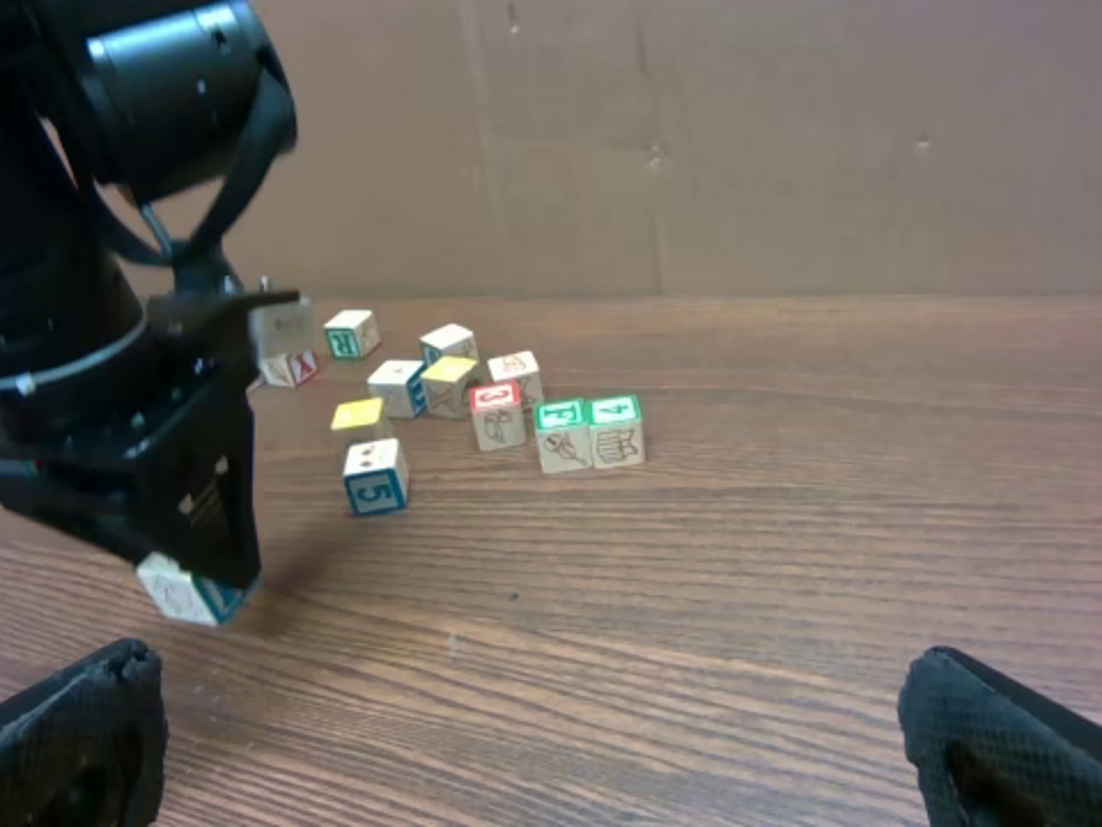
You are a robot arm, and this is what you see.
Which side of the image centre has room free of the yellow-rimmed cube at (361,426), left or right?
Answer:
Right.
Which side of the image is free of the pale picture cube at (377,472), right or left?
Answer:
Right.
